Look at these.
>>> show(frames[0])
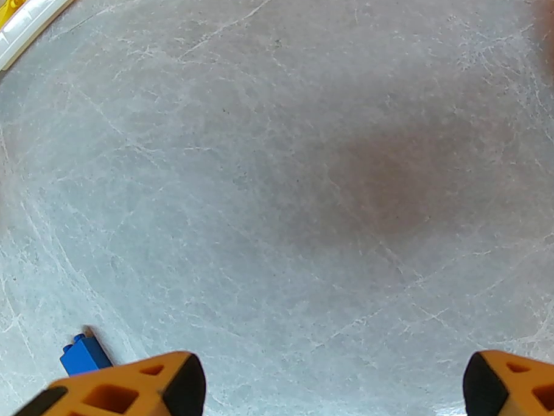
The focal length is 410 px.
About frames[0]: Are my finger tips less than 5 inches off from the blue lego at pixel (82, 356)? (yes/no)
No
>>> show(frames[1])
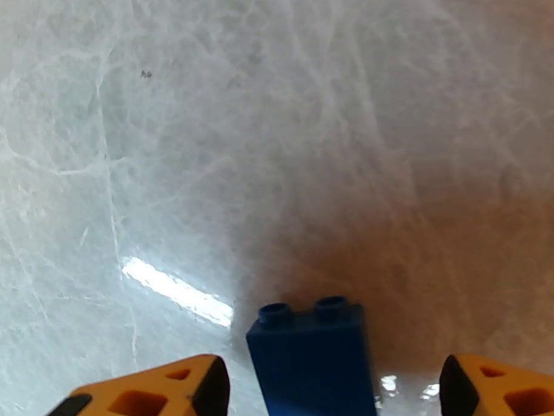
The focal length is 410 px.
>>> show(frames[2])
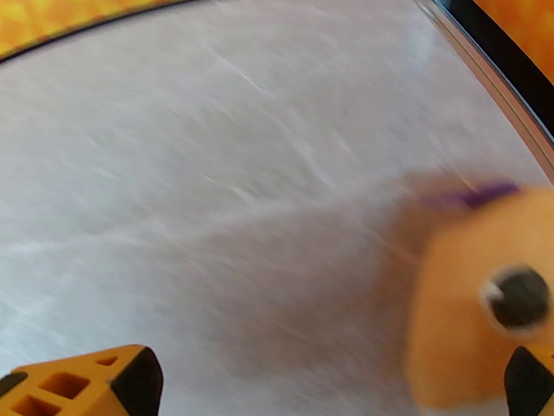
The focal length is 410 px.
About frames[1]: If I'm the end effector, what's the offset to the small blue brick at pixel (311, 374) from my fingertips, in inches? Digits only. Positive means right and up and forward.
(-0.2, -0.5, 0.2)
